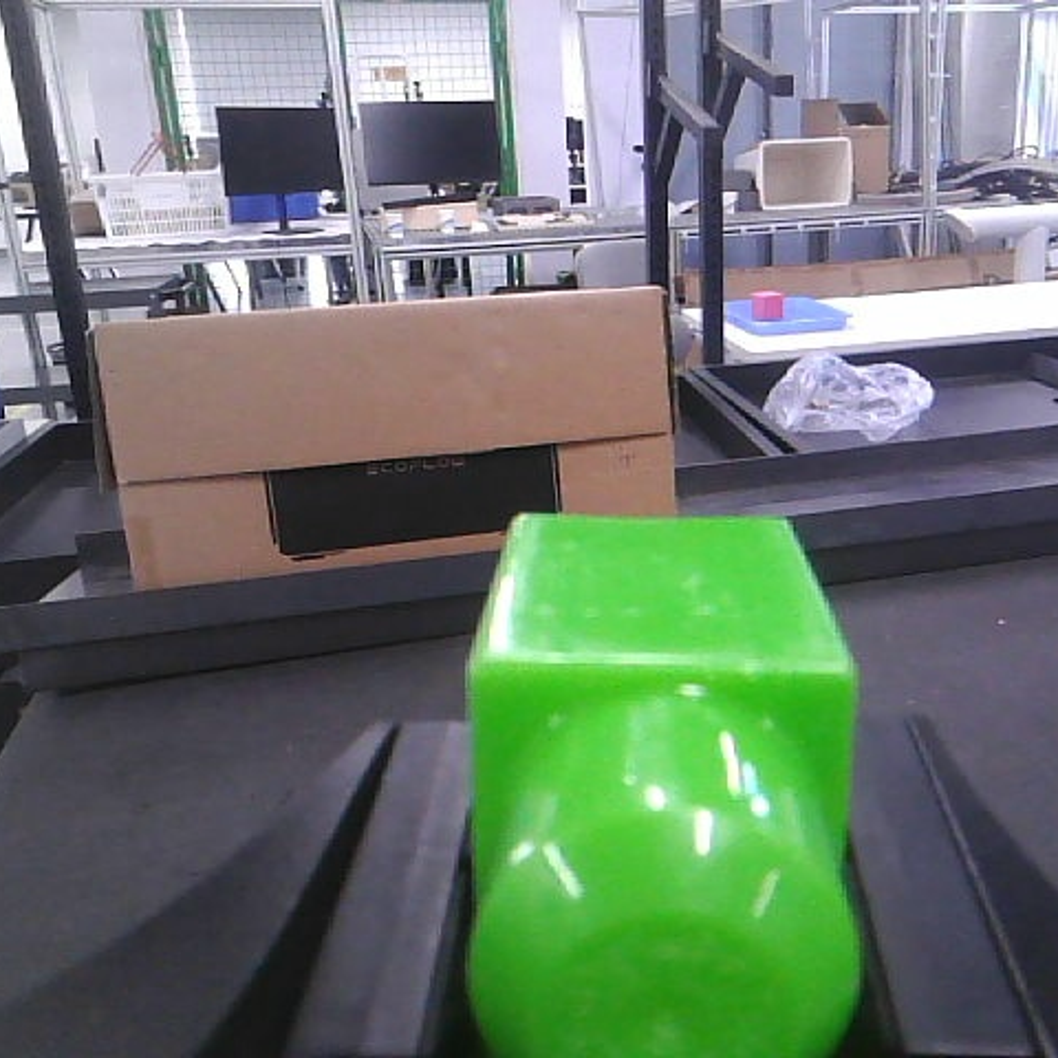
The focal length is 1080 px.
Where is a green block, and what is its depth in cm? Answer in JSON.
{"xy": [664, 664], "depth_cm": 8.5}
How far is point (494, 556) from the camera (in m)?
0.91
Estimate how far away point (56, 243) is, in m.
1.64
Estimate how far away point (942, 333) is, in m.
2.12
